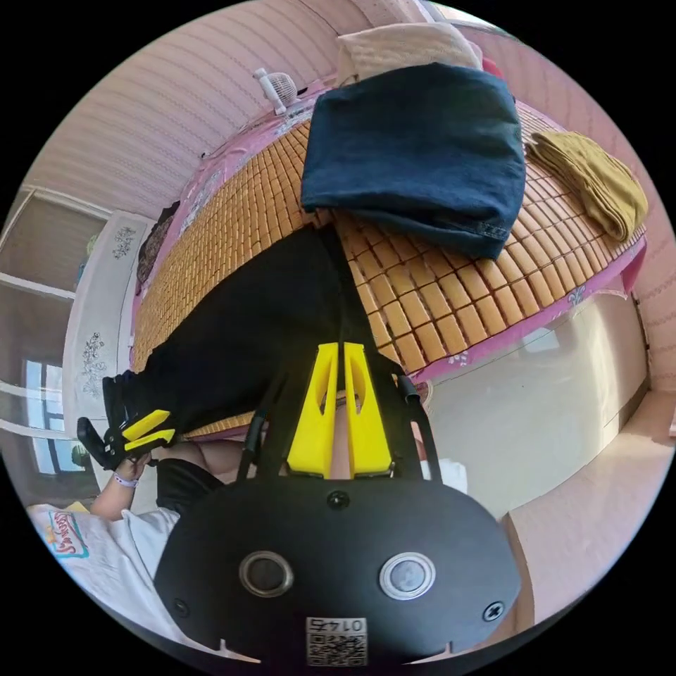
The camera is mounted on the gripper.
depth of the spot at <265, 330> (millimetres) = 288
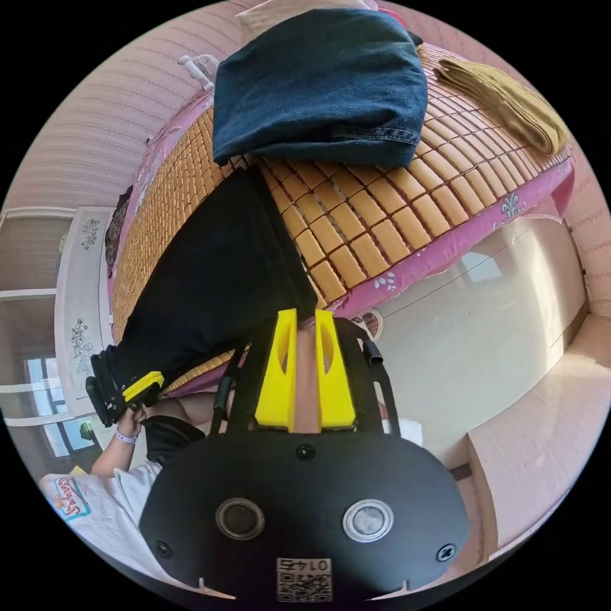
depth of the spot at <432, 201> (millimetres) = 123
